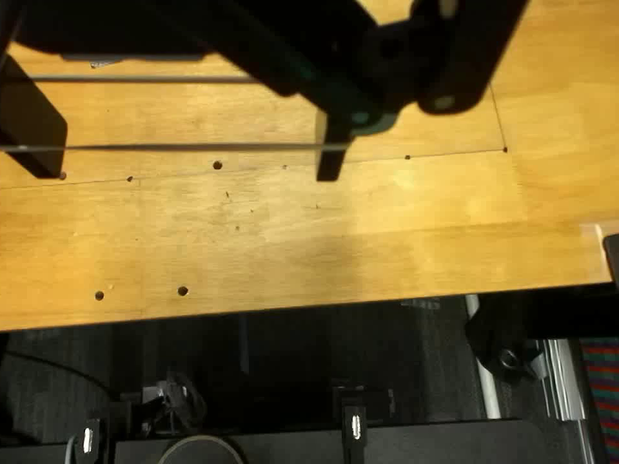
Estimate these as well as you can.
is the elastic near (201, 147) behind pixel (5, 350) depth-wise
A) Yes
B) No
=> B
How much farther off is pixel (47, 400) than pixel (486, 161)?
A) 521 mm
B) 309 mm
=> A
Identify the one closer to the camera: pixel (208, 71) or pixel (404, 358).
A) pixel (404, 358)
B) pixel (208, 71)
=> B
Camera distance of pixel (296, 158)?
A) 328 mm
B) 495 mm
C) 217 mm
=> B
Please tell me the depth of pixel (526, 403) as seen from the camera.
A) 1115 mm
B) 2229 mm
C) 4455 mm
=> A
